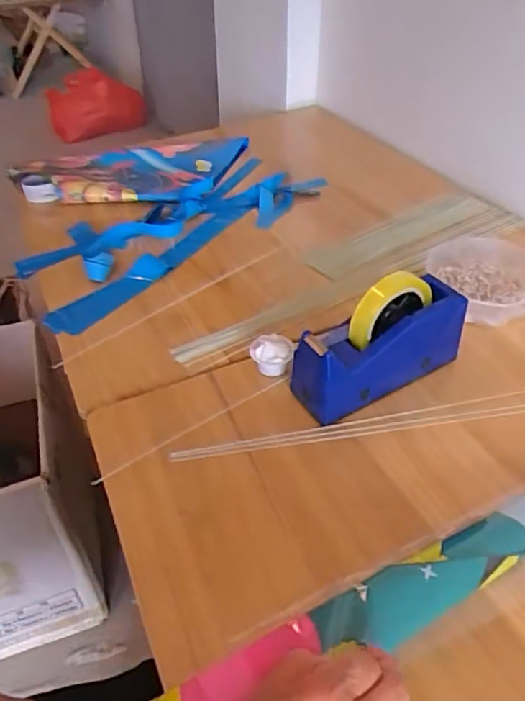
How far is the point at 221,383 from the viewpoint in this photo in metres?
0.67

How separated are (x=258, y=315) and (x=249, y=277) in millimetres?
105

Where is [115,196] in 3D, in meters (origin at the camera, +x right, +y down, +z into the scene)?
(-0.287, -0.300, 1.052)

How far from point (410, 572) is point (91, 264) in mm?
630

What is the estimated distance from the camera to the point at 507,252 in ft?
2.65

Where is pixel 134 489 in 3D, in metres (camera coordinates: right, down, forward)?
(-0.132, 0.141, 0.565)

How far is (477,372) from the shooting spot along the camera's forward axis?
0.67 m

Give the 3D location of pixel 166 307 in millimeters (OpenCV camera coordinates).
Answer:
(-141, -63, 798)

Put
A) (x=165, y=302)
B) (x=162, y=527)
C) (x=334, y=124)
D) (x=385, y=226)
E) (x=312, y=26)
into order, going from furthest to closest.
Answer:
(x=334, y=124)
(x=312, y=26)
(x=385, y=226)
(x=165, y=302)
(x=162, y=527)

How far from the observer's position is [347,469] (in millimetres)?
567

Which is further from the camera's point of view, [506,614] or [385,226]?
[385,226]

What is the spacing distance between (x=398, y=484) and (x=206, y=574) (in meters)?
0.20

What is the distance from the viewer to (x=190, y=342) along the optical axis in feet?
2.39

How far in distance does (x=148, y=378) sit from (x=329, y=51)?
0.93 meters

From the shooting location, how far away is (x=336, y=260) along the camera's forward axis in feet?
2.87

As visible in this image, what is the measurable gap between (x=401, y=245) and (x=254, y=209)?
0.925ft

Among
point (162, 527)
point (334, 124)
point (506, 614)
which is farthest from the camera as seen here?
point (334, 124)

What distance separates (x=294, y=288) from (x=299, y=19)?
0.72m

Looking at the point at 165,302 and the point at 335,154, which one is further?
the point at 335,154

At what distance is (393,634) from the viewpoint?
41.1 centimetres

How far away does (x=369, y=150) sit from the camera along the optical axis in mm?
1210

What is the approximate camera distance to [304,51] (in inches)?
49.82

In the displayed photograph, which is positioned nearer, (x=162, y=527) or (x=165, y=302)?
(x=162, y=527)
